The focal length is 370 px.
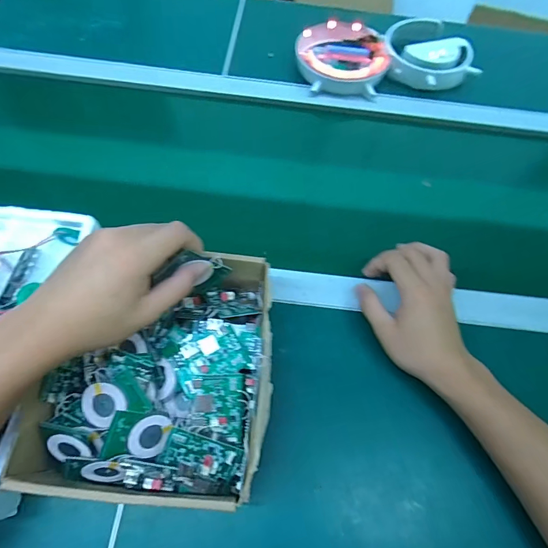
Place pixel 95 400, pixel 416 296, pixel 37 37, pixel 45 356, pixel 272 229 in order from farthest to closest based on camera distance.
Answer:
pixel 272 229 > pixel 37 37 > pixel 416 296 > pixel 95 400 > pixel 45 356

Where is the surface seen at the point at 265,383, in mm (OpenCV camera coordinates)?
(-8, 92, 308)

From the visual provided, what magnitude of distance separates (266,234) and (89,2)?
55.6cm

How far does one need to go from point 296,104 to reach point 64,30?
43.1 cm

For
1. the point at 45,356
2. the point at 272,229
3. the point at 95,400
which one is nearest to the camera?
the point at 45,356

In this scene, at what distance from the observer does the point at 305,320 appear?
1.348ft

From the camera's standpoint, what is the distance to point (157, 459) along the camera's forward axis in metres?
0.297

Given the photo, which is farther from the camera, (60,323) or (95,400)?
(95,400)

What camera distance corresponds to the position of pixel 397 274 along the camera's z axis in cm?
36.8

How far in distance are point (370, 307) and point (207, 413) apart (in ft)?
0.625

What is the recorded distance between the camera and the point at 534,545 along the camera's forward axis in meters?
0.318

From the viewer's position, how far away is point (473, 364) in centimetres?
35.1

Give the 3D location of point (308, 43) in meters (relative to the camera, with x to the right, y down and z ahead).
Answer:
(0.059, -0.399, 0.634)

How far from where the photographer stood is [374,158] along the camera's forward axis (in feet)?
2.493

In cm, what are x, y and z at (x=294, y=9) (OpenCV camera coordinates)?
(3.8, -49.1, 68.0)

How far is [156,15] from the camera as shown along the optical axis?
0.683 metres

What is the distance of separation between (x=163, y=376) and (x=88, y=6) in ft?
2.401

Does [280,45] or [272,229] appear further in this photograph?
[272,229]

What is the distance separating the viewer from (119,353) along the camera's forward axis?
0.316 metres

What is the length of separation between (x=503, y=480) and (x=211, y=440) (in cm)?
26.7

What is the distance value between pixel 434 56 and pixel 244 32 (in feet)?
1.084

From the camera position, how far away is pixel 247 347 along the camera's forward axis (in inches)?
13.35
